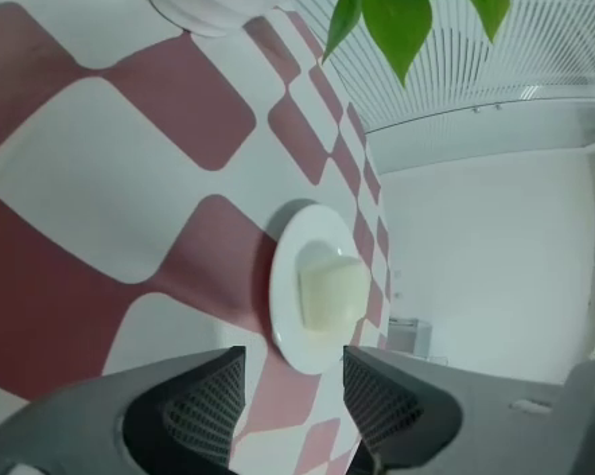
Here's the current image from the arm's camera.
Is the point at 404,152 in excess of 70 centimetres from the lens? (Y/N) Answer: Y
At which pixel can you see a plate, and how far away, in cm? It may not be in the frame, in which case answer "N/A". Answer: 295,311, 16 centimetres
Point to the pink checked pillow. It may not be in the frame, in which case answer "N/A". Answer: N/A
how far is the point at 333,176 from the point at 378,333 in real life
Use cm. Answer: around 28 centimetres
